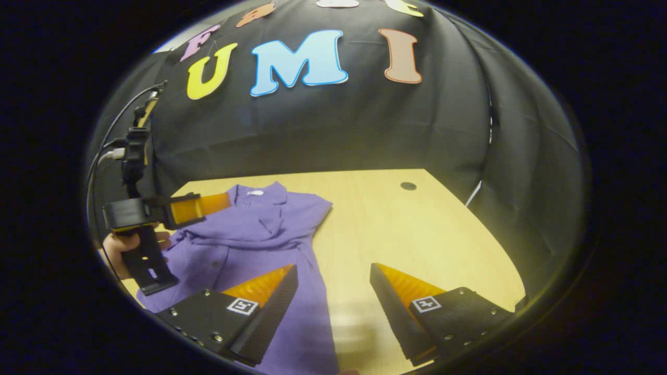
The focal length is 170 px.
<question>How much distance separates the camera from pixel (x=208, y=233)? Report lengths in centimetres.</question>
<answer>29.2</answer>
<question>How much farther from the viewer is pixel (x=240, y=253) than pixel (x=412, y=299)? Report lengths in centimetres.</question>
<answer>20.3</answer>
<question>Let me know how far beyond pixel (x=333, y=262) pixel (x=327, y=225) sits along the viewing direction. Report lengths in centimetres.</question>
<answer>9.2</answer>
